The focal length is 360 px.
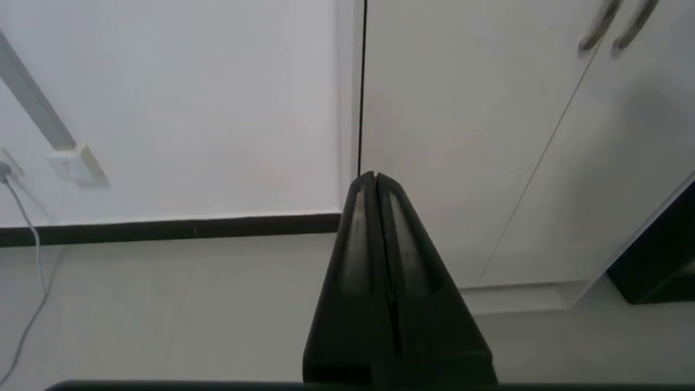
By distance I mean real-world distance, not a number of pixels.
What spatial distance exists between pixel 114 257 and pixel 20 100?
0.373 m

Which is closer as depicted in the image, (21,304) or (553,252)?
(553,252)

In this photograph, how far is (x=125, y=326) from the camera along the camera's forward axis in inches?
27.74

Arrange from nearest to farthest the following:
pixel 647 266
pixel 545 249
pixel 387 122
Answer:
pixel 387 122 → pixel 545 249 → pixel 647 266

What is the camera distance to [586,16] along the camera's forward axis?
1.042 feet

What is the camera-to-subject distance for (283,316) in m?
0.727

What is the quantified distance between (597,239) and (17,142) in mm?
1017

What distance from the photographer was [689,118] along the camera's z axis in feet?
1.360

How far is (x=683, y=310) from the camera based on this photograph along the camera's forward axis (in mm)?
759

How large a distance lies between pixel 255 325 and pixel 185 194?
1.022 feet

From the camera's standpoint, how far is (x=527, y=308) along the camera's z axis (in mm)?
750

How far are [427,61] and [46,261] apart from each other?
92.6cm

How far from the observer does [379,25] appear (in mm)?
304

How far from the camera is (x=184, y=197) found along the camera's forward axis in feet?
2.485

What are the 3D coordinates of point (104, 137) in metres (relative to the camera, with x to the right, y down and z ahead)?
(-0.443, -0.112, 0.647)

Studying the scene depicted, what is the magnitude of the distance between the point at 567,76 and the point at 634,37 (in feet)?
0.208

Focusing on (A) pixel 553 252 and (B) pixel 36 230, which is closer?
(A) pixel 553 252

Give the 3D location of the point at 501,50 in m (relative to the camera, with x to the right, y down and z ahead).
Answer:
(0.146, -0.139, 0.332)

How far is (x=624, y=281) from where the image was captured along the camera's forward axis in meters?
0.762

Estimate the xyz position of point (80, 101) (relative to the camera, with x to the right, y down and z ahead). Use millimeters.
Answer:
(-452, -165, 600)

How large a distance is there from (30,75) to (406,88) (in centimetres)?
61.1

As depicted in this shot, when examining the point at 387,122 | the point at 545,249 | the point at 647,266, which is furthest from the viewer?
the point at 647,266

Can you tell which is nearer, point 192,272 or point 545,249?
point 545,249
